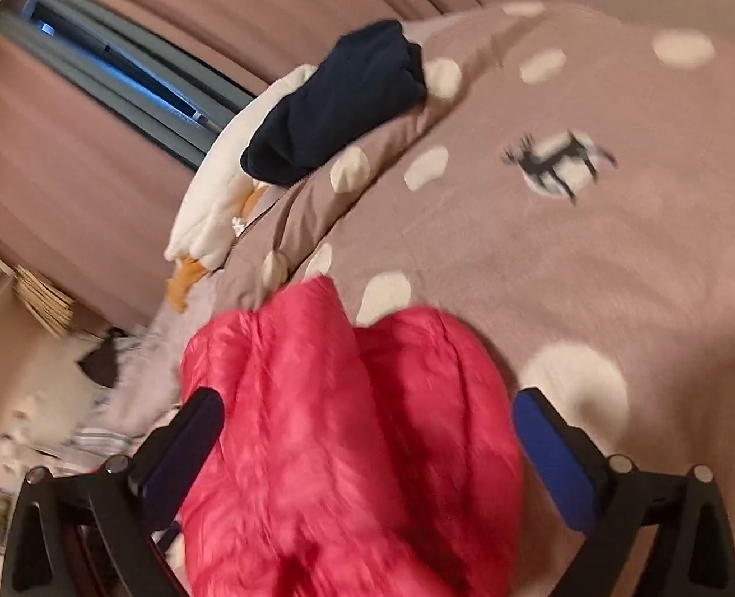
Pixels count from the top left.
farther from camera: the spot at pixel (219, 257) than the spot at pixel (147, 344)?
No.
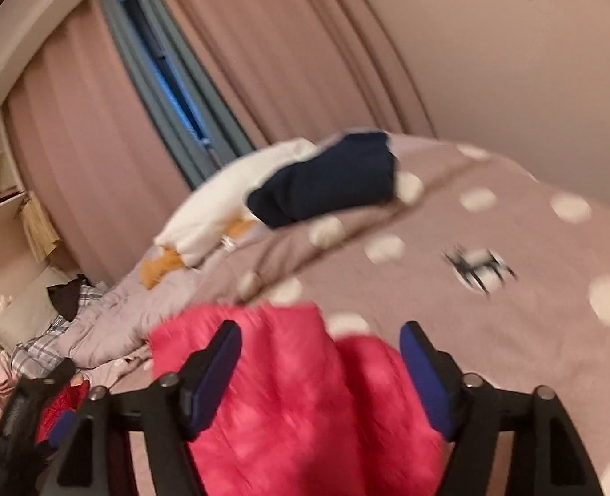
farther from camera: the spot at pixel (213, 94) than the spot at pixel (511, 276)?
Yes.
